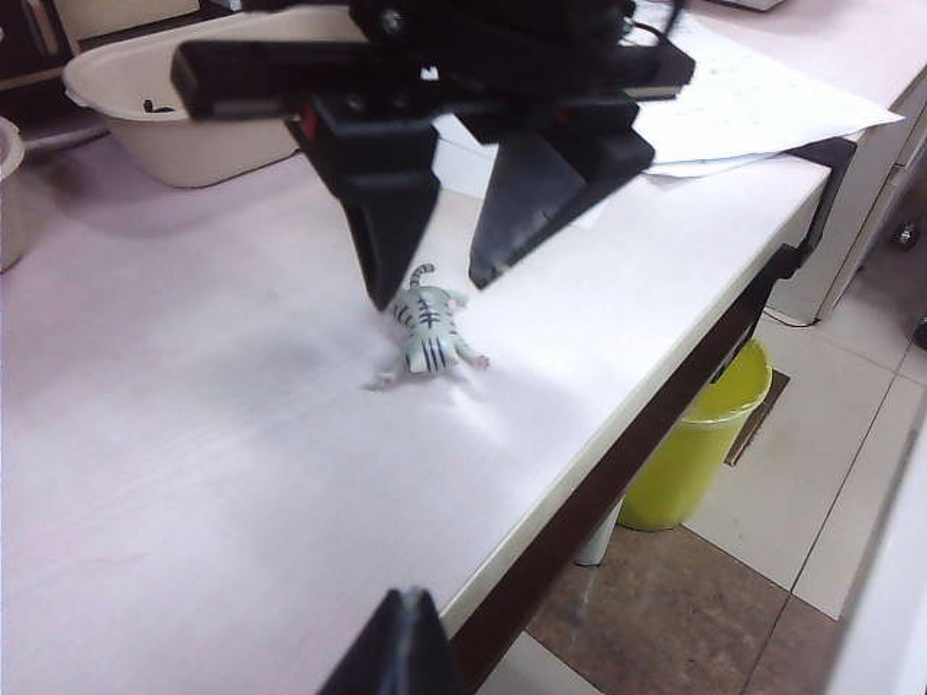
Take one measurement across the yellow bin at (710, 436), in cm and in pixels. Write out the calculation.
True span ≈ 34.3 cm
Opposite edges: (642, 530), (761, 343)
Apparent span = √((761 − 642)² + (530 − 343)²) = 222 px
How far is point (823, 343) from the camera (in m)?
1.37
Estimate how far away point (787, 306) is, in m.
1.45
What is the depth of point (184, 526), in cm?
21.0
